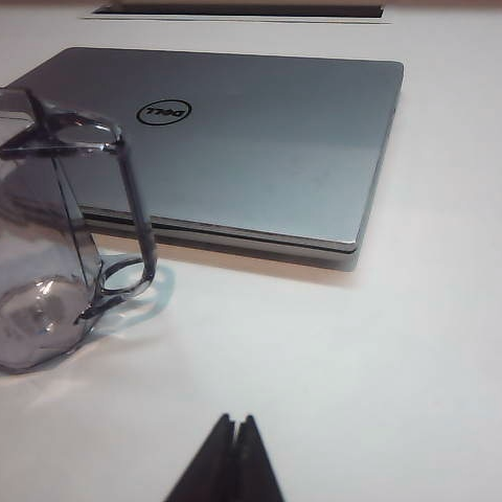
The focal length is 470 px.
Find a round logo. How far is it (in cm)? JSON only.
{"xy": [164, 112], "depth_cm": 34.9}
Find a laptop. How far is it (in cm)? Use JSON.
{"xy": [257, 151], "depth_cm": 30.2}
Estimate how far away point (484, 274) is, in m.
0.239
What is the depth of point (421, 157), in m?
0.321
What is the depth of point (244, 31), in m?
0.530
